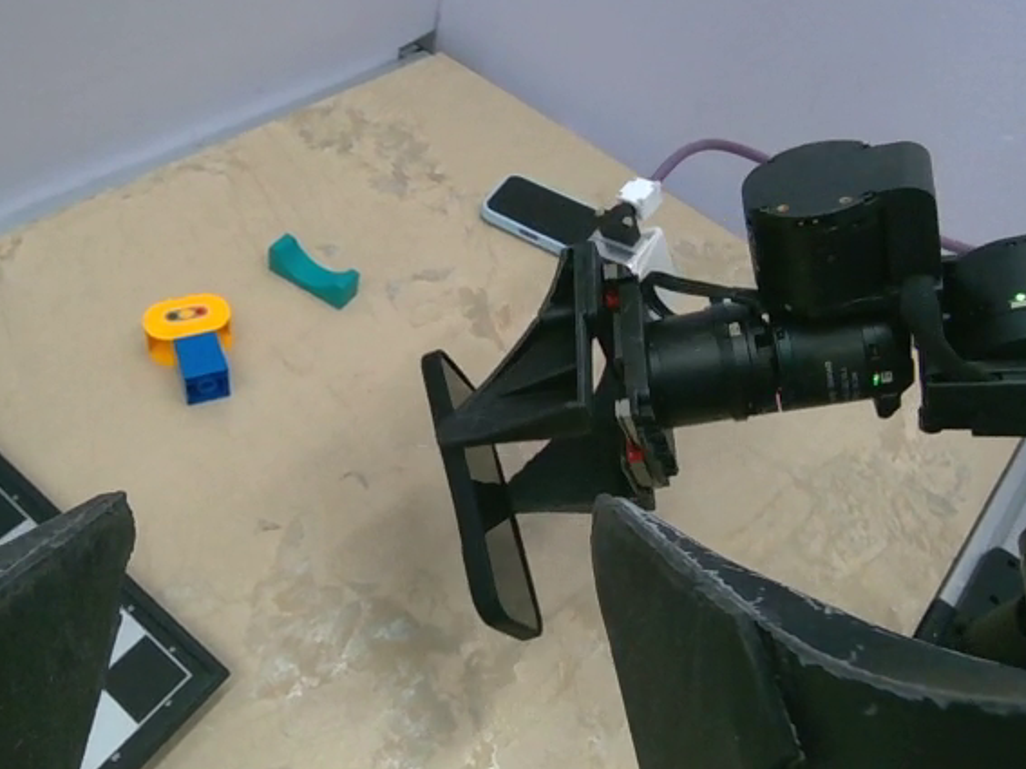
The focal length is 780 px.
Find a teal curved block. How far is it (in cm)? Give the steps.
Position in the image: (330, 284)
Opposite edges: (269, 248), (355, 294)
Size in pixels = √((355 − 269)² + (294 − 248)²) = 98 px
True size ≈ 8.2 cm
Depth = focal length × true size / size in pixels = 780 × 8.2 / 98 = 65.3 cm
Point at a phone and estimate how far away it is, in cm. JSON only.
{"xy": [527, 208], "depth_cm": 73.0}
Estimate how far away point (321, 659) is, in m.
0.457
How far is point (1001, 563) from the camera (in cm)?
54.9
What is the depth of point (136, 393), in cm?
55.8
